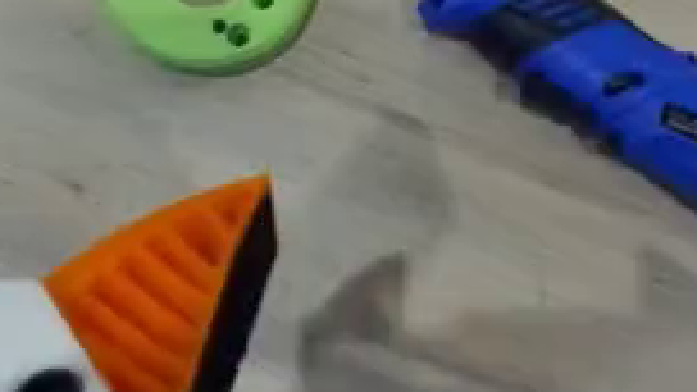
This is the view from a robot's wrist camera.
estimated depth of the blue screwdriver near (626, 90)	36.2 centimeters.
the spot at (293, 306) depth	40.5 centimeters.
camera-to-spot at (416, 236) distance	40.5 centimeters.
the spot at (293, 306)–the spot at (331, 3) distance	13.4 centimeters.
the spot at (293, 185) to the blue screwdriver near (626, 90) straight line	14.7 centimeters.
camera range to the spot at (19, 252)	41.4 centimeters.
the spot at (331, 3) z-depth	41.9 centimeters.
